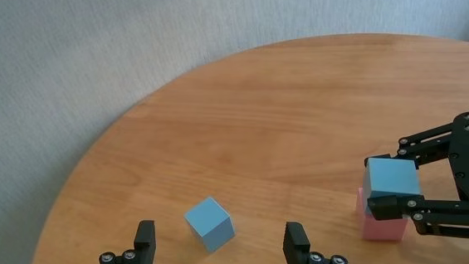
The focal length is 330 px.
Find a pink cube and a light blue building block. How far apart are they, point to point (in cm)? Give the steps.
Pink cube: pixel (375, 230), depth: about 25.2 cm
Light blue building block: pixel (209, 222), depth: about 27.7 cm
Offset across the image: about 12.9 cm
Depth offset = 27.7 - 25.2 = 2.5 cm
Straight-line distance = sqrt(offset across the image^2 + depth offset^2) = sqrt(12.9^2 + 2.5^2) = 13.1 cm
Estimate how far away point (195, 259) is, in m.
0.29
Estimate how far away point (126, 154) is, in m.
0.42
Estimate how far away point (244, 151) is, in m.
0.37
